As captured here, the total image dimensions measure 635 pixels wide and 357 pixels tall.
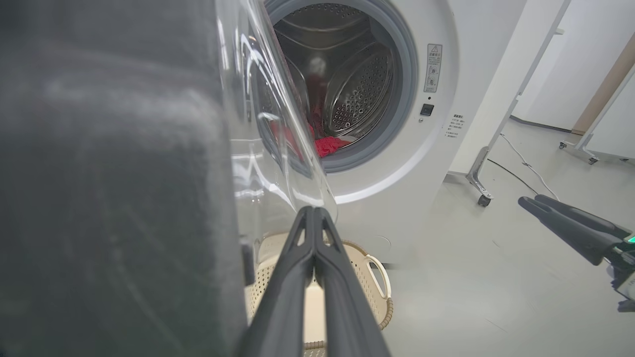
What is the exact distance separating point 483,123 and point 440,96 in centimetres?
77.6

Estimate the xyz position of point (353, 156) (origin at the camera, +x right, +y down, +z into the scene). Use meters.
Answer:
(0.073, -0.069, 0.502)

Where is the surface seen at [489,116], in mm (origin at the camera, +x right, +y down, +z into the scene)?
(727, -309, 1006)

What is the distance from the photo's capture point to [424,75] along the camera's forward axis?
1.361 ft

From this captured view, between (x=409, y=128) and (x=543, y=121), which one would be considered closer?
(x=409, y=128)

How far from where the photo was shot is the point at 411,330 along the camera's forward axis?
60.0 cm

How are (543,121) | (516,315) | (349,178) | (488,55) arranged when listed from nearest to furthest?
(488,55) < (349,178) < (516,315) < (543,121)

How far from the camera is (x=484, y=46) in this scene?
0.37 metres

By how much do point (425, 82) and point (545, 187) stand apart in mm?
1556

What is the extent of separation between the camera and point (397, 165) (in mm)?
518

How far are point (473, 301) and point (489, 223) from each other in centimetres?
52.4

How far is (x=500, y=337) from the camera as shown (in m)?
0.66

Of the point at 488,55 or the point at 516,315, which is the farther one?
the point at 516,315

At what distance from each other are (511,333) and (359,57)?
0.91m

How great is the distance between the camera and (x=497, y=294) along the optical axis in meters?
0.79

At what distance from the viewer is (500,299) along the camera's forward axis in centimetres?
77.7

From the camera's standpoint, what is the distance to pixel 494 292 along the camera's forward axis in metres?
0.79

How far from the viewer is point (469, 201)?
1.22 metres

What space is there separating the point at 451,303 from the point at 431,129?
1.787 ft

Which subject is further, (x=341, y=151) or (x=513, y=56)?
(x=513, y=56)

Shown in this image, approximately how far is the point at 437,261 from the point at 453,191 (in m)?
0.56

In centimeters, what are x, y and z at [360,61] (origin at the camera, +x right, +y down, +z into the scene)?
(12.2, -36.3, 68.2)

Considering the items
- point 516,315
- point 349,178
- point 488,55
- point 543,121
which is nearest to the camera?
point 488,55
